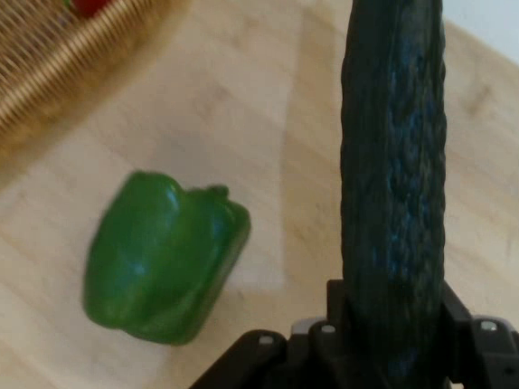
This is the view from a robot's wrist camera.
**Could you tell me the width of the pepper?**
around 68 mm

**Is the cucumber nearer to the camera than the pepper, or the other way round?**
the cucumber

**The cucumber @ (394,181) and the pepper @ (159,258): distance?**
around 143 mm

